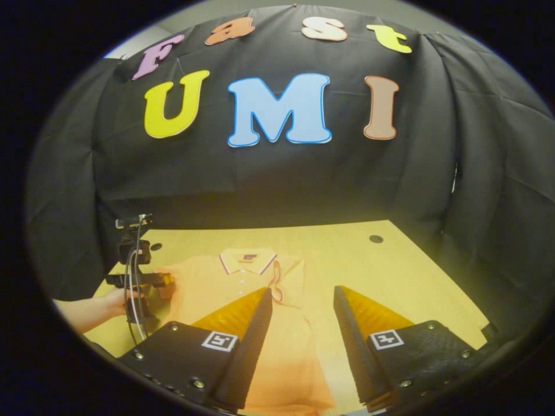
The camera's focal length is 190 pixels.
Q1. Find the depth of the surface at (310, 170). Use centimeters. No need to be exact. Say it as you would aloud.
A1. sixty-two centimetres

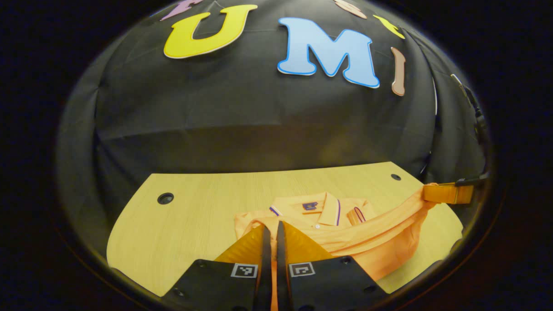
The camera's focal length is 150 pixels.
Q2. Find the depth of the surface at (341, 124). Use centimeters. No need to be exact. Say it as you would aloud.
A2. forty-eight centimetres

